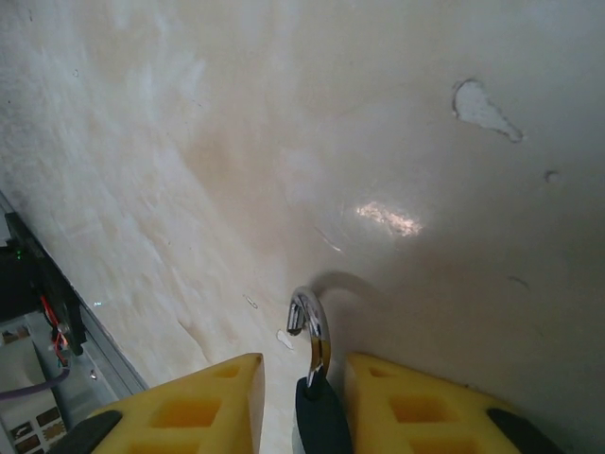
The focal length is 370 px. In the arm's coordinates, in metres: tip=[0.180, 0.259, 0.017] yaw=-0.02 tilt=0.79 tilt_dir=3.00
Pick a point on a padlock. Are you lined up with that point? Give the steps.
Padlock: at (321, 418)
Where the gripper would land if lowered vertically: (325, 357)
Offset right in the image ≈ 0.015 m
Offset up in the image ≈ 0.005 m (as if seen from straight overhead; perspective puts the point's pixel below the landing spot)
Image right, in the arm's axes = (cos(yaw), sin(yaw)) = (cos(-0.02), sin(-0.02)) = (1.000, -0.020)
Image up, in the arm's axes = (-sin(yaw), cos(yaw)) = (0.020, 1.000)
Move = offset right × image right + offset up × image up = 0.015 × (1.000, -0.020) + 0.005 × (0.020, 1.000) = (0.015, 0.005) m
New position = tip + move = (0.180, 0.259) + (0.015, 0.005) = (0.195, 0.264) m
Distance to move = √(0.015² + 0.005²) = 0.016 m
Lined up (within 0.02 m)? 0.016 < 0.02, so yes
